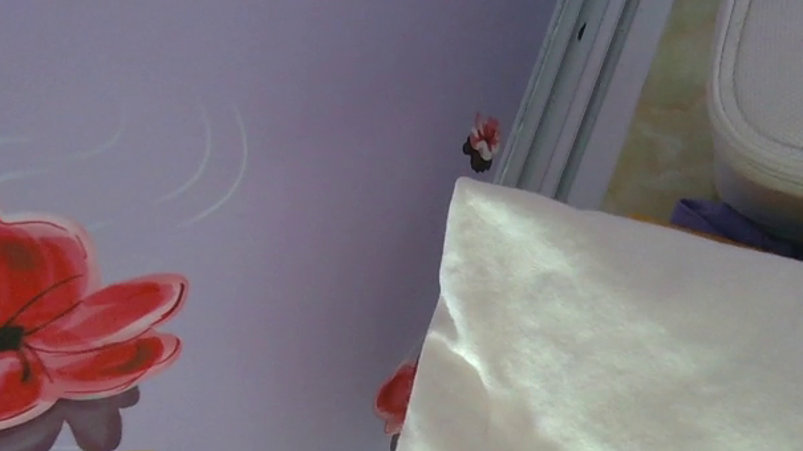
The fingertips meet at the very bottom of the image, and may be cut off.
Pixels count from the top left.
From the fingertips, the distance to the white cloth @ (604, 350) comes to 4.3 inches.
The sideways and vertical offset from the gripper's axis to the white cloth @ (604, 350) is 2.5 inches to the right and 1.4 inches down.
